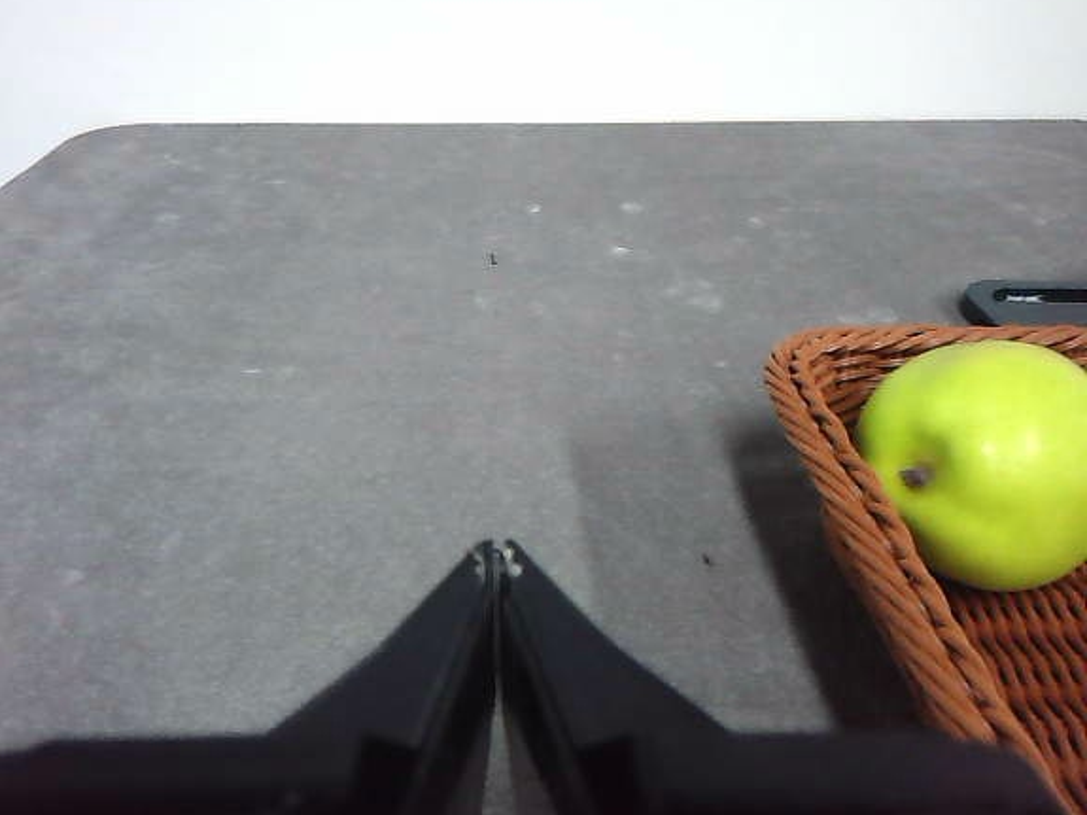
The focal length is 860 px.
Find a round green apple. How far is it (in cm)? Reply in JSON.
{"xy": [970, 433], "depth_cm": 23.1}
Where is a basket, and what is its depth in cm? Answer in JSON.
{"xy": [997, 645], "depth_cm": 25.0}
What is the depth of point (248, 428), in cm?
36.0
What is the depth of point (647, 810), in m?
0.052
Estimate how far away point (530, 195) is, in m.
0.591
